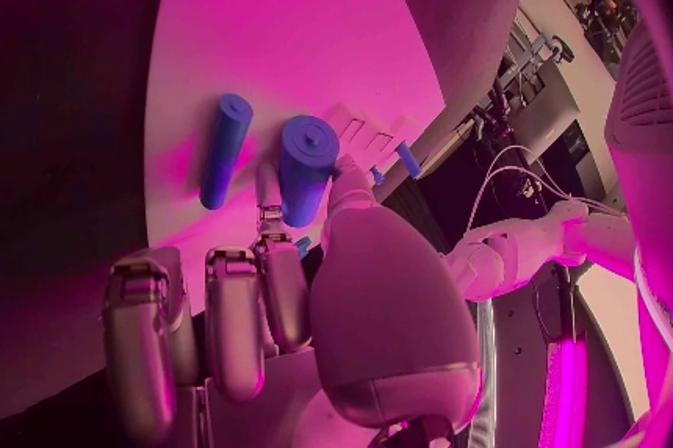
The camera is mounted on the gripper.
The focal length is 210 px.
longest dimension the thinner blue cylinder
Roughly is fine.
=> 5 cm
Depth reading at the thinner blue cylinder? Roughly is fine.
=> 8 cm
